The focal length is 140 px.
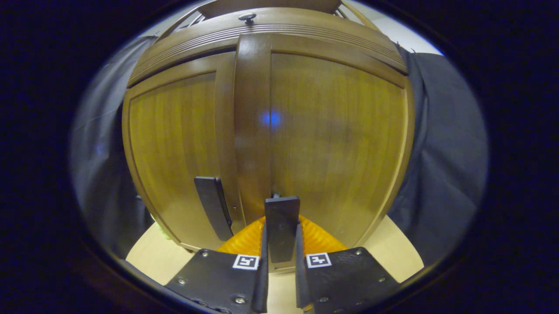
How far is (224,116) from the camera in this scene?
101mm

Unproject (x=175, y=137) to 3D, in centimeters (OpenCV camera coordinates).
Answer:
(-10.4, -2.6, 10.9)

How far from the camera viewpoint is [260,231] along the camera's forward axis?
0.107 m

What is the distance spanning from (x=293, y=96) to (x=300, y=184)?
92 millimetres

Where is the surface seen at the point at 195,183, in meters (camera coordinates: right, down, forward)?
(-0.087, 0.027, 0.123)

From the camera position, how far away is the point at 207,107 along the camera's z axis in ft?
0.331

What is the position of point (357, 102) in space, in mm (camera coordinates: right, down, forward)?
(71, -61, 105)

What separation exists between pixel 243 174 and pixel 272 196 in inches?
1.54

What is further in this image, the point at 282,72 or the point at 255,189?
the point at 255,189

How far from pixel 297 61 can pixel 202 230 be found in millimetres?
273

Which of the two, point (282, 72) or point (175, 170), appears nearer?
point (282, 72)

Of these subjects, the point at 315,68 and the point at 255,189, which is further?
the point at 255,189

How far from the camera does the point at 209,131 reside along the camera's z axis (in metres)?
0.109

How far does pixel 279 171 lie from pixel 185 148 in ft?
0.316

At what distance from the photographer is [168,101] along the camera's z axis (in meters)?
0.095

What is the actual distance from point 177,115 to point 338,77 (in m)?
0.154

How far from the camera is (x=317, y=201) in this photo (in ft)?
0.475

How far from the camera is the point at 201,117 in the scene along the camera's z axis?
10.4cm

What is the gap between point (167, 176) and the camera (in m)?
0.127

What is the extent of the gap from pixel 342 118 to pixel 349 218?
0.156 m

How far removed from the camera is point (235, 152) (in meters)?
0.113
